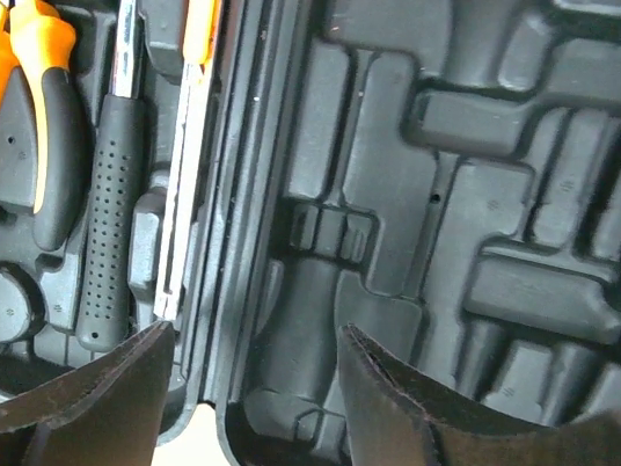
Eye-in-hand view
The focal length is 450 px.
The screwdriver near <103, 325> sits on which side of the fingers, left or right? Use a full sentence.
To center on the screwdriver near <103, 325>, the arm must translate left.
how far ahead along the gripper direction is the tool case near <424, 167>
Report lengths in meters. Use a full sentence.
The forward offset of the tool case near <424, 167> from the gripper's fingertips along the tool axis is 0.042 m.
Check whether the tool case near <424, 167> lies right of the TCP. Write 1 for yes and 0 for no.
1
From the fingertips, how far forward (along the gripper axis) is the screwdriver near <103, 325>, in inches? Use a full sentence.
The along-axis distance from the fingertips to the screwdriver near <103, 325> works out to 1.0 in.
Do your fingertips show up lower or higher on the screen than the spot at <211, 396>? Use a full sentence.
In the photo, the fingertips appear higher than the spot at <211, 396>.
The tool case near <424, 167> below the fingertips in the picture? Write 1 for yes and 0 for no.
0.
